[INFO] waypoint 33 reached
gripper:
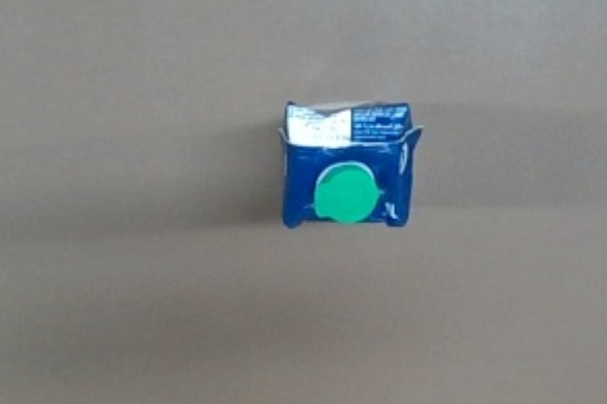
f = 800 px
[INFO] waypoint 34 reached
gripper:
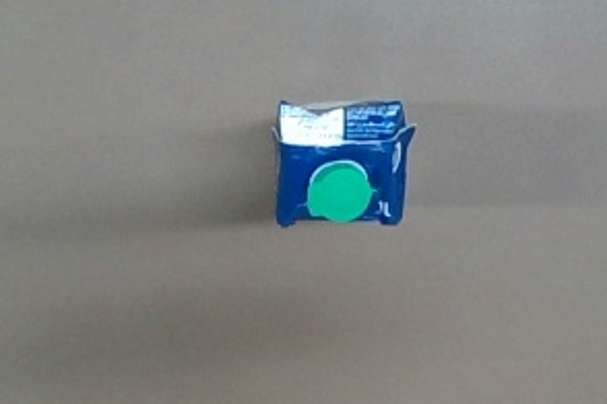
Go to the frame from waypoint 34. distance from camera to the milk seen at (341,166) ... 16.5 inches.
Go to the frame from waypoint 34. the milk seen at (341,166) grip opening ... 2.7 inches.
